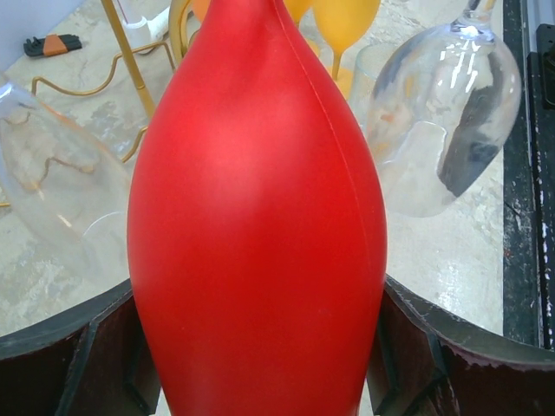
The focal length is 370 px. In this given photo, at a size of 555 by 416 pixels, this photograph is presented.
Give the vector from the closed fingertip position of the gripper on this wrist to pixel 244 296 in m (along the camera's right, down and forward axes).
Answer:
(-0.003, -0.008, -0.073)

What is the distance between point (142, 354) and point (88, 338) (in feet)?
0.10

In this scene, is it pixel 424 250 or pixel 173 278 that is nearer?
pixel 173 278

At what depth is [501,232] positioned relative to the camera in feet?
1.31

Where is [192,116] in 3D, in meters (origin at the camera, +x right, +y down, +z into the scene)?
(-0.017, -0.018, 0.075)

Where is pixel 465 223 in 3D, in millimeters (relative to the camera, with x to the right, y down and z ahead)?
(208, 17, 405)

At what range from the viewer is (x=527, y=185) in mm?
435

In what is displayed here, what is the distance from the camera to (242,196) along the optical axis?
72 mm

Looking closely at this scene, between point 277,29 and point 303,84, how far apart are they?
0.041 feet

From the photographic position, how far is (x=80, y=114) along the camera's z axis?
502mm

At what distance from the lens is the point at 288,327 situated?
0.08 meters

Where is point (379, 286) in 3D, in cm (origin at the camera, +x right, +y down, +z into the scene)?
(2.5, 1.9, 8.8)

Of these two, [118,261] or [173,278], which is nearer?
[173,278]

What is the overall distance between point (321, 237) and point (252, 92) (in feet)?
0.10

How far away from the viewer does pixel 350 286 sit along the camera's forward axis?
0.08m

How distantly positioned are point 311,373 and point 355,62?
0.58m

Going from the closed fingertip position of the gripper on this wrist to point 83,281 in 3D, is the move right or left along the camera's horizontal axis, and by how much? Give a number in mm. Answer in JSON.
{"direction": "left", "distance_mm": 188}

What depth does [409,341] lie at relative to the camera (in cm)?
8.1

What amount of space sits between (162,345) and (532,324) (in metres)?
0.38

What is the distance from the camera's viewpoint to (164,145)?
0.253ft

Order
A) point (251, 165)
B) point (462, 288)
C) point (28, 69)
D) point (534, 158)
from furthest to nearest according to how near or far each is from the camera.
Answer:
point (28, 69), point (534, 158), point (462, 288), point (251, 165)

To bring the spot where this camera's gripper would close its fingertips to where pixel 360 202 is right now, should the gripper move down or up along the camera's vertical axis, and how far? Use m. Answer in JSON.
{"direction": "up", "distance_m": 0.027}

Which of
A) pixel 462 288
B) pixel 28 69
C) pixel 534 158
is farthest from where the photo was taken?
pixel 28 69

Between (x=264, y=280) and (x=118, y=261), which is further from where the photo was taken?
(x=118, y=261)

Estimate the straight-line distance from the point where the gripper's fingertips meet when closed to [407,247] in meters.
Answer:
0.28

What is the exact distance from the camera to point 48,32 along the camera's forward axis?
1.990 ft
